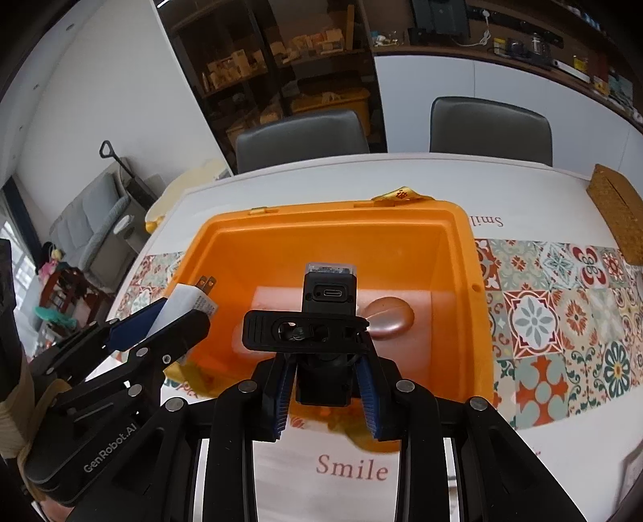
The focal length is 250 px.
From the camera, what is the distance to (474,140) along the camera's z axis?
1.588 feet

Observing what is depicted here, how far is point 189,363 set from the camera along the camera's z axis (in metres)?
0.153

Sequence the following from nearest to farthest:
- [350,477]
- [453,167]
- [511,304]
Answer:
[350,477]
[511,304]
[453,167]

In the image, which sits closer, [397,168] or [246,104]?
[397,168]

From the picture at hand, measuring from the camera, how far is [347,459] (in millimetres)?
222

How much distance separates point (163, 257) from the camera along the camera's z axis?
528mm

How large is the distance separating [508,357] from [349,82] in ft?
4.822

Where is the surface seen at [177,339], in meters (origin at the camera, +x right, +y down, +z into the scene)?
(-0.081, 0.034, 0.116)

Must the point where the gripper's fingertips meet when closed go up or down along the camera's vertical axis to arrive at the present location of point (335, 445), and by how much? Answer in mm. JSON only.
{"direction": "down", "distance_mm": 156}

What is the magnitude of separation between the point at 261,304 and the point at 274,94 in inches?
48.27

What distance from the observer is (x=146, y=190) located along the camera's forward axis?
5.137ft

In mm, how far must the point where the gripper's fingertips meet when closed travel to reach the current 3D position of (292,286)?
235

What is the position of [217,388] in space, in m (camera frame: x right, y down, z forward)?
(-0.078, 0.081, 0.153)

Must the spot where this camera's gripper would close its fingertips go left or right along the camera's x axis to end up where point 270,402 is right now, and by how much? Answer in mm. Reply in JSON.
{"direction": "left", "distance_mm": 19}

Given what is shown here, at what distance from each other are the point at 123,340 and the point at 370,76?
164.0 centimetres

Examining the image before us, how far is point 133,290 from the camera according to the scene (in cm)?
49.0

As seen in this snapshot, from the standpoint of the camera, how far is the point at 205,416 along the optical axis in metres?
0.065

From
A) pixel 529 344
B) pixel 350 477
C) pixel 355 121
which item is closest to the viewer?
pixel 350 477

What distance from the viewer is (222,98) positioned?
97.3 cm

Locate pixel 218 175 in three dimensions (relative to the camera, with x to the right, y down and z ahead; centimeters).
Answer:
(-64.9, -61.3, 131.4)

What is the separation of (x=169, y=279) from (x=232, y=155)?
103.1 cm

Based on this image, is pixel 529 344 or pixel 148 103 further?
pixel 148 103

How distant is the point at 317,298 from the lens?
117mm

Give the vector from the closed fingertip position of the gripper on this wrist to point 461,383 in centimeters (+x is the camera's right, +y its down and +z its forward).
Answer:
(8.8, 3.4, 0.5)

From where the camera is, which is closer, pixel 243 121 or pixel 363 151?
pixel 363 151

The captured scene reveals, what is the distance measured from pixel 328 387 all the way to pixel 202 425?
61 millimetres

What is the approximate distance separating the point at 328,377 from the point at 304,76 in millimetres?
1628
